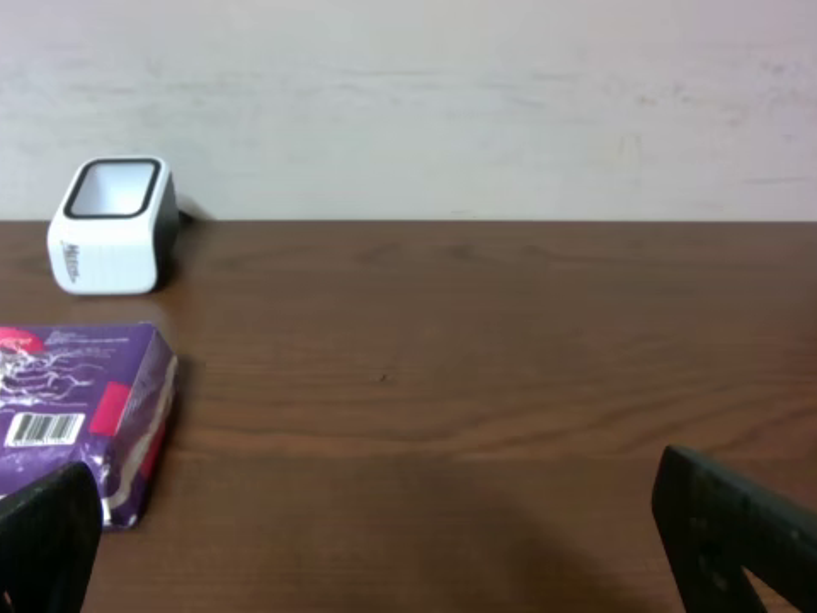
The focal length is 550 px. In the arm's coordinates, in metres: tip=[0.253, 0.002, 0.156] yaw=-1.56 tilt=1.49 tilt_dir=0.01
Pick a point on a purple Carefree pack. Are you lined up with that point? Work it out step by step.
Purple Carefree pack: pixel (31, 399)
Spot straight below the gripper: below the image
Offset right in the image ≈ -0.166 m
Offset up in the image ≈ 0.148 m
Image right, in the arm's axes = (cos(yaw), sin(yaw)) = (cos(-1.56), sin(-1.56)) = (0.011, -1.000)
Image up, in the arm's axes = (-sin(yaw), cos(yaw)) = (1.000, 0.011)
Move = offset right × image right + offset up × image up = -0.166 × (0.011, -1.000) + 0.148 × (1.000, 0.011) = (0.146, 0.168) m
Target = tip + move = (0.253, 0.002) + (0.146, 0.168) = (0.399, 0.170) m
Distance to move = √(0.146² + 0.168²) = 0.223 m
Lined up (within 0.02 m)? 0.223 ≥ 0.02, so no
